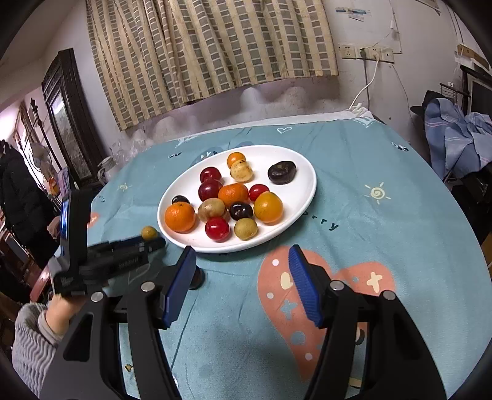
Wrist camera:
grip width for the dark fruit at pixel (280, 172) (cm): 5
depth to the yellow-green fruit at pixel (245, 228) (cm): 22
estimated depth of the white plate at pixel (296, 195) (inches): 11
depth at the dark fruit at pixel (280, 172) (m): 0.29
